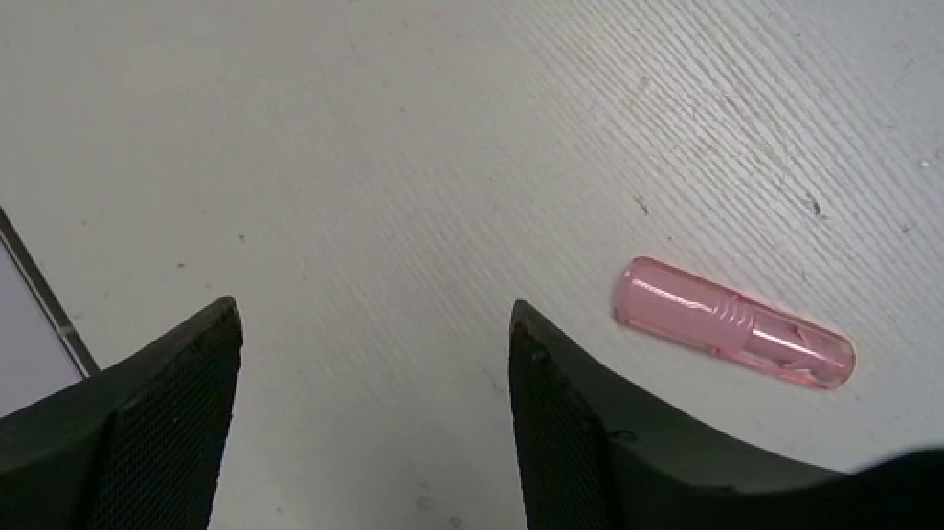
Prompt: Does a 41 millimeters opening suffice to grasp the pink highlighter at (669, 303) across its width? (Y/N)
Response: Y

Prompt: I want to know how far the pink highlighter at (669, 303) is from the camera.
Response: Depth: 0.282 meters.

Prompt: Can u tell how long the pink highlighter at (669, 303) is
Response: My estimate is 0.086 meters.

